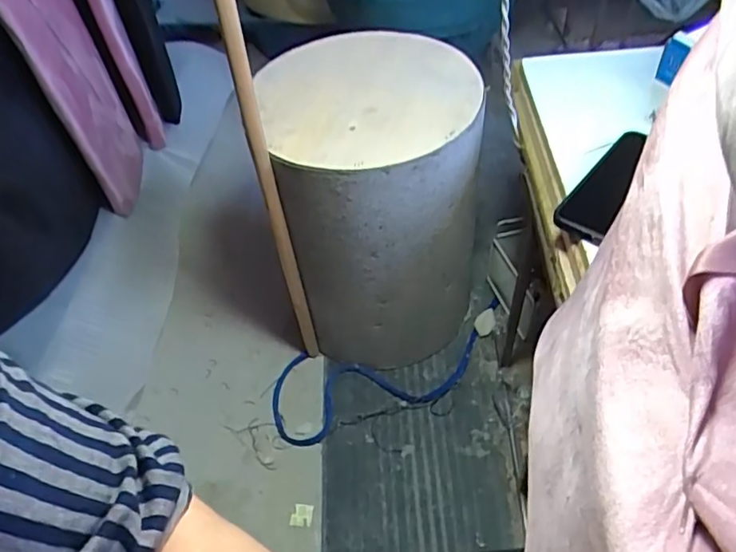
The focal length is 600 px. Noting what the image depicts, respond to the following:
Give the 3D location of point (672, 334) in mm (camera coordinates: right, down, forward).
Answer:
(108, 21, 214)

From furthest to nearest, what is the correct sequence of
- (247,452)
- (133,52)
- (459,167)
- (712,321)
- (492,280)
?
1. (492,280)
2. (247,452)
3. (133,52)
4. (459,167)
5. (712,321)

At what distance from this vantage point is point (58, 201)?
0.808 meters

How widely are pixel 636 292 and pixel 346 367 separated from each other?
2.525 feet

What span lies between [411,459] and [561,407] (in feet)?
2.042

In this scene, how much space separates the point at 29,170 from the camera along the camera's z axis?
0.762m

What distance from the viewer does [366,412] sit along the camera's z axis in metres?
0.933

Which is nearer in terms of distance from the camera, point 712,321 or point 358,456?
point 712,321

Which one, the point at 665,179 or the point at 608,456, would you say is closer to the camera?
the point at 608,456

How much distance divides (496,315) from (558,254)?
0.435 metres

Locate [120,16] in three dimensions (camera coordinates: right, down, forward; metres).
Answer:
(-0.320, -0.336, 0.776)

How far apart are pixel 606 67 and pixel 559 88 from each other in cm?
5.8

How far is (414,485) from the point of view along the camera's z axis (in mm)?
847

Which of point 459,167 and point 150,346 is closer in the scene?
point 459,167

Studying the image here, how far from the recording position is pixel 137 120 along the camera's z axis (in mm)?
902

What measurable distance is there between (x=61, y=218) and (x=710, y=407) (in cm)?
81.8

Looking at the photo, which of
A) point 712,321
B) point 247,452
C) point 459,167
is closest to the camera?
point 712,321

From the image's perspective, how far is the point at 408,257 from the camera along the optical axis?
757 millimetres

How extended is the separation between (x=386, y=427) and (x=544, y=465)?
25.40 inches

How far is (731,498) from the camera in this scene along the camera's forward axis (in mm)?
185

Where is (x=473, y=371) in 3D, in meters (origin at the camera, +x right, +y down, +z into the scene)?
(0.168, 0.152, 0.956)

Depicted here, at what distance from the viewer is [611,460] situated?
20.6cm

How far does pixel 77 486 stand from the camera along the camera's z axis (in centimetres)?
23.9
